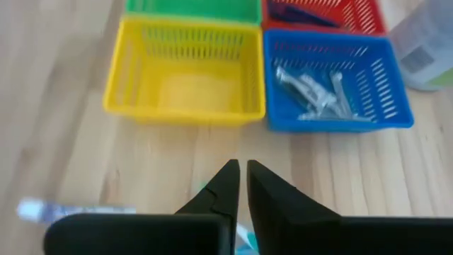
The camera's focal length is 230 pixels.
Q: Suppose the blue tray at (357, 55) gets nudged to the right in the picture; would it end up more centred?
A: no
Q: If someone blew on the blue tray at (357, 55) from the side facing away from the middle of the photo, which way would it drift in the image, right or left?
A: left
